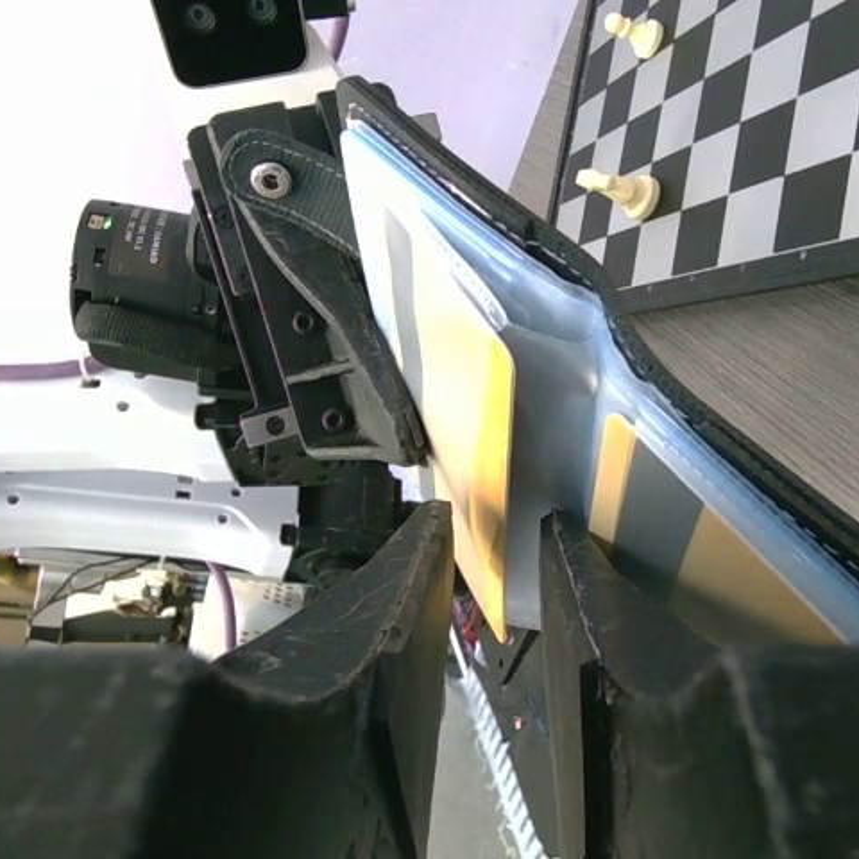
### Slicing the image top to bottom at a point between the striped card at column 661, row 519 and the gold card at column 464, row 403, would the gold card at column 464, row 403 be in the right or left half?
left

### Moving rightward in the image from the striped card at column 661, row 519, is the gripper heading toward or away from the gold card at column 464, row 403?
away from

